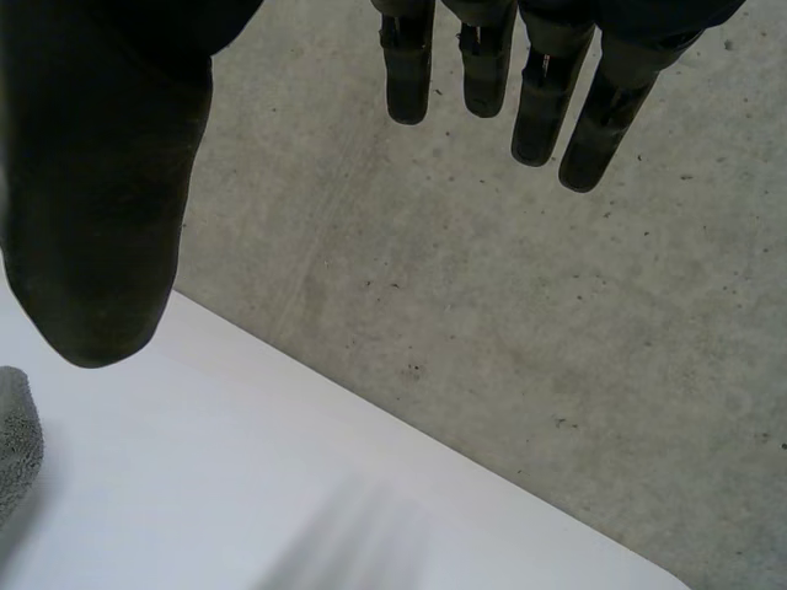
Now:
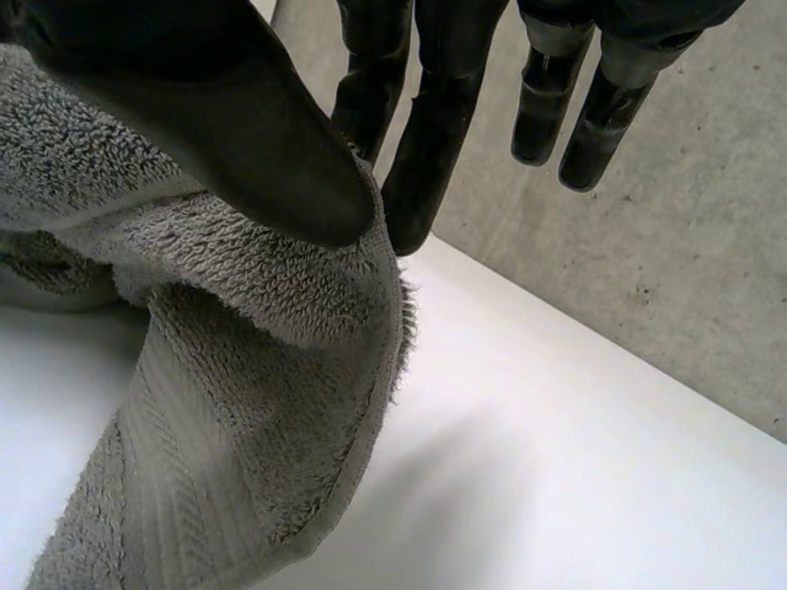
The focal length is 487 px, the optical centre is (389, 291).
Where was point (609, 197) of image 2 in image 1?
[379, 284]
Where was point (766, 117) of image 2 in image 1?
[492, 222]
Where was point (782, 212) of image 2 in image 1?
[509, 299]
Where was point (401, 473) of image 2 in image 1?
out of view
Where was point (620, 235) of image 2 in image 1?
[391, 318]
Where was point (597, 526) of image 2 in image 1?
out of view
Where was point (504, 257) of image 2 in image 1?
[292, 339]
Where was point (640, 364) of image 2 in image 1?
[414, 435]
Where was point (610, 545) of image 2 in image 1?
out of view
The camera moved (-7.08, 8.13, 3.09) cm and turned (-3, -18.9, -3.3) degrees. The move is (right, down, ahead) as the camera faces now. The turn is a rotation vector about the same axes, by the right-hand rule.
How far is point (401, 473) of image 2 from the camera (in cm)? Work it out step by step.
Same point in image 1: out of view, so can't triangulate
Depth by eye ~ 27.9 cm
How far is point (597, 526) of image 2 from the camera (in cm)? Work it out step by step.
Same point in image 1: out of view, so can't triangulate
Depth by eye ~ 30.4 cm
